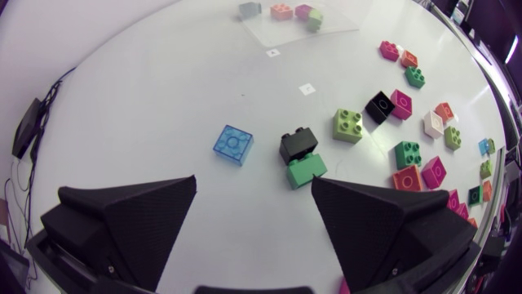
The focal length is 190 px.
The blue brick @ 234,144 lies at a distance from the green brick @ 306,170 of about seven centimetres.
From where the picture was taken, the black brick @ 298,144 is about seventeen centimetres away.
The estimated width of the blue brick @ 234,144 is three centimetres.
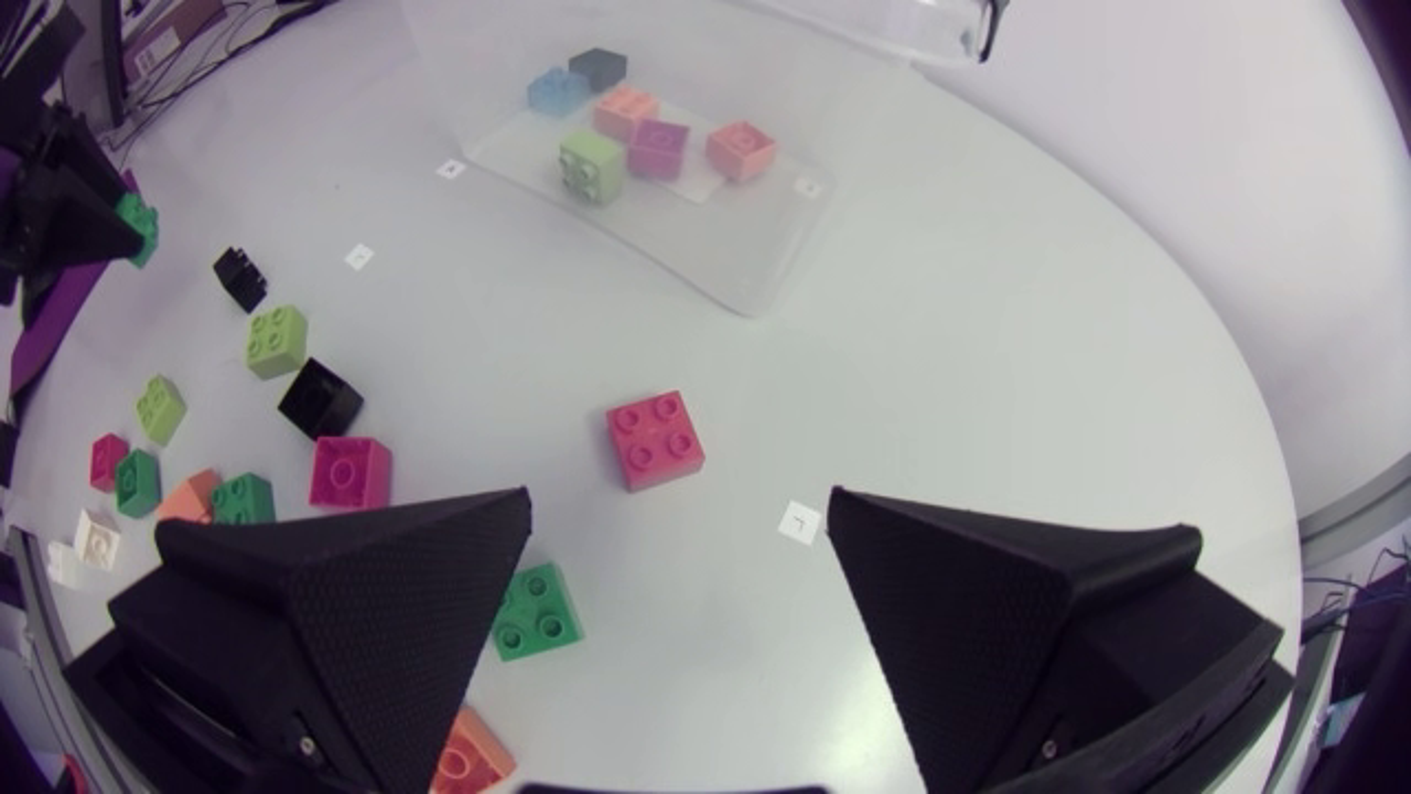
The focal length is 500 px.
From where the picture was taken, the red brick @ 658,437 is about twenty centimetres away.
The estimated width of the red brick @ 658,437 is three centimetres.
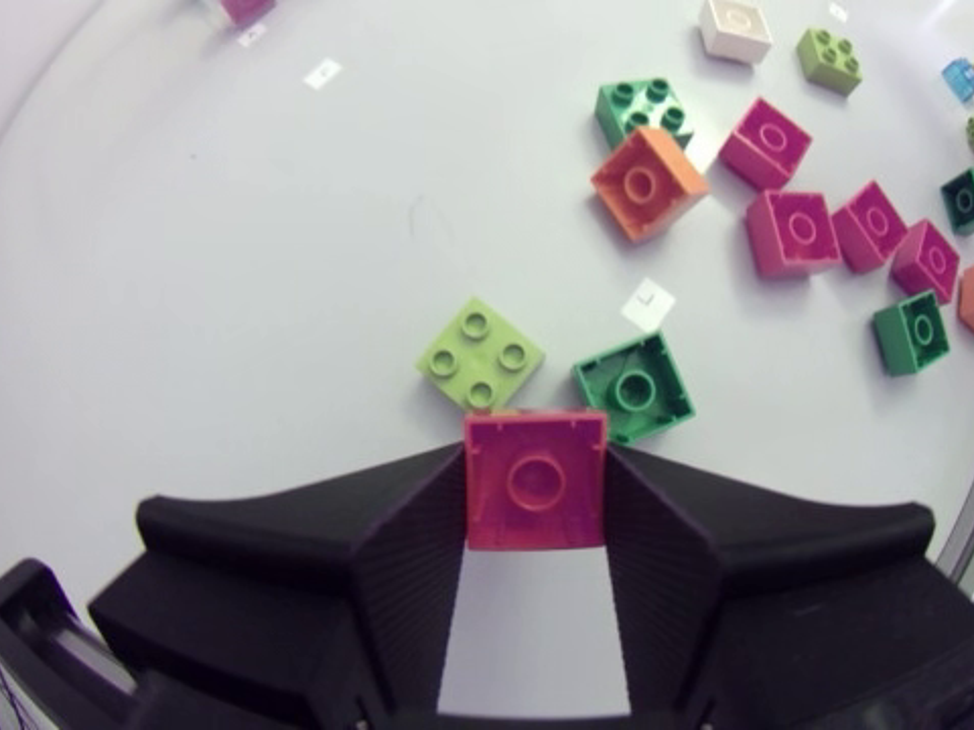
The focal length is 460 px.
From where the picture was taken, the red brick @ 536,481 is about ten centimetres away.
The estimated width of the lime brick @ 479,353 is three centimetres.
